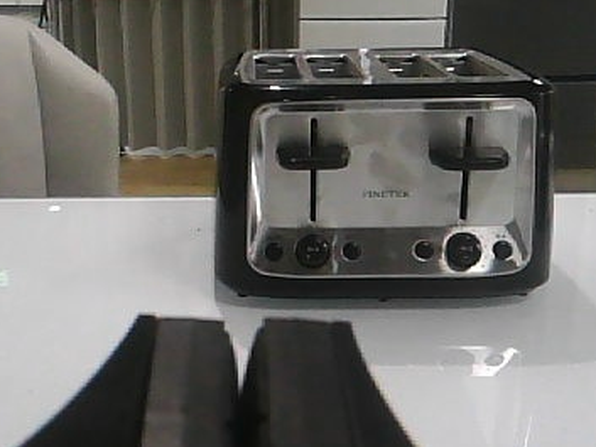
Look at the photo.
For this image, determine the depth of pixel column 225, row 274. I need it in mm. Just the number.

661

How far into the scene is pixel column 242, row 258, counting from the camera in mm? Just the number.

649

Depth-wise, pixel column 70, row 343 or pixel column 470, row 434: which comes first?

pixel column 470, row 434

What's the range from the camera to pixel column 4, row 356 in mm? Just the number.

574

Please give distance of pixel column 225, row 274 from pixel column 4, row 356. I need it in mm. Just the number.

179

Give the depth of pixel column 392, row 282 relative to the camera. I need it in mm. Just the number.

648

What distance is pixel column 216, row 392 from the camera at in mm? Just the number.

98

